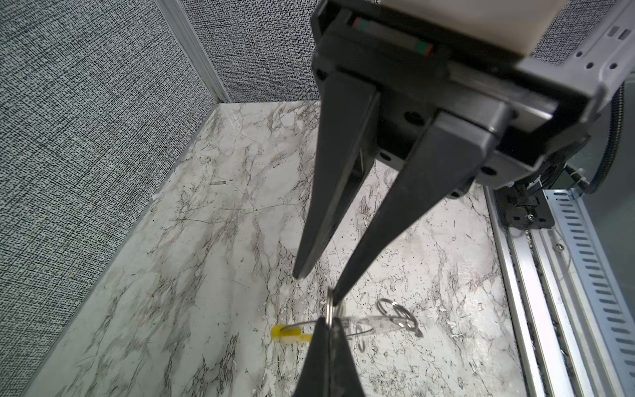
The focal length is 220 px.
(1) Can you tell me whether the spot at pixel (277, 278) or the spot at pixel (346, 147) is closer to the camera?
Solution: spot at pixel (346, 147)
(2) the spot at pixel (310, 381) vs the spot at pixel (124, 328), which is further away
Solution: spot at pixel (124, 328)
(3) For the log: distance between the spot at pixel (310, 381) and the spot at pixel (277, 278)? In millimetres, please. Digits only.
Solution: 332
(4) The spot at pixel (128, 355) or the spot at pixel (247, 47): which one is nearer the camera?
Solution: spot at pixel (128, 355)
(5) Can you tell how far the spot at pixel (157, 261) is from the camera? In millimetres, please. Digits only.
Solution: 435
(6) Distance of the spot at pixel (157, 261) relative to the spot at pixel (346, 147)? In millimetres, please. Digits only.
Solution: 505
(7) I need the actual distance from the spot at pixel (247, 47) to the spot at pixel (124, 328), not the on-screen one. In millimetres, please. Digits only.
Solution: 667
